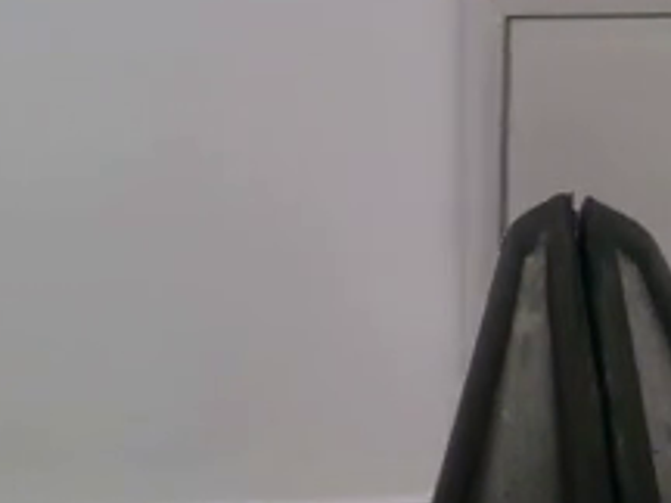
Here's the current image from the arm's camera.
Judging by depth only, is the point at [408, 41] nearer to the viewer than the point at [228, 318]?

yes

I'd like the distance from the camera to the point at [234, 82]. (Unit: centimeters) Leave out the unit.

70.6

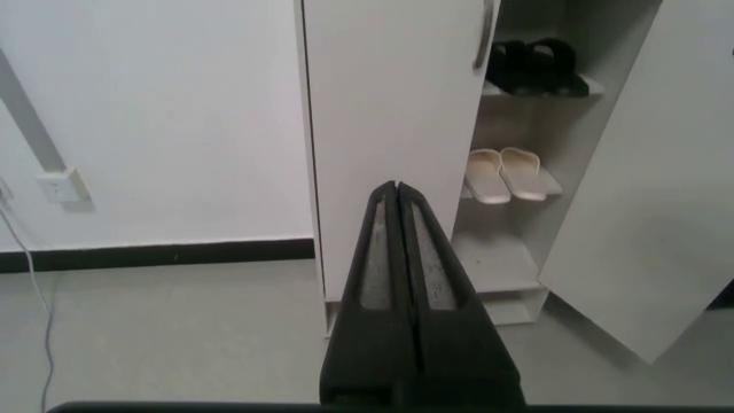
Judging by depth only, is the point at [268, 98] nearer to the viewer than the point at [578, 79]?

no

I'd like the distance from the camera to the point at [237, 184]. (Unit: centimeters) Leave out the unit.

79.7

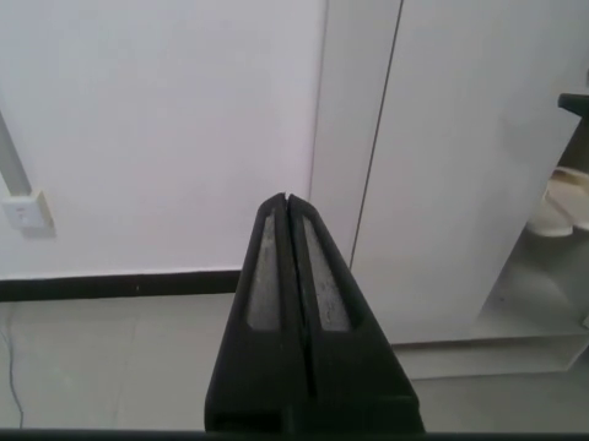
Judging by depth only, is the point at [77, 375] nearer to the viewer than the point at [162, 49]?

no

I'd like the distance from the camera to the point at [497, 79]. (Unit: centimeters) Leave out the unit.

40.1

